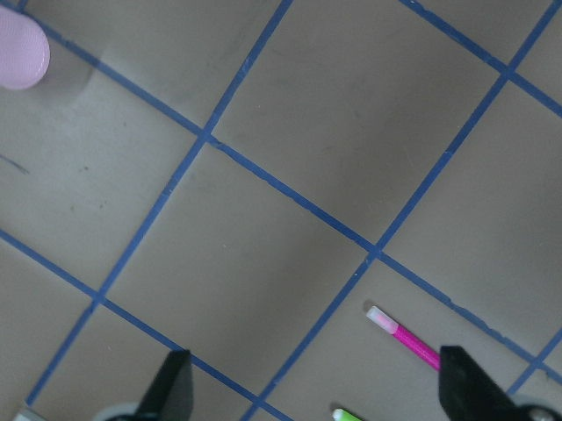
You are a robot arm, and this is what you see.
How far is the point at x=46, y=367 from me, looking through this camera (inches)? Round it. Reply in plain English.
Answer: The estimated depth of the point at x=46, y=367 from the camera is 20 inches.
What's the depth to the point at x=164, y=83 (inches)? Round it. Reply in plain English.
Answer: In this image, the depth of the point at x=164, y=83 is roughly 18 inches.
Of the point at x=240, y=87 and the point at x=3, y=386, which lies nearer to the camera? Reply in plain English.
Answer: Of the point at x=240, y=87 and the point at x=3, y=386, the camera is closer to the point at x=240, y=87.
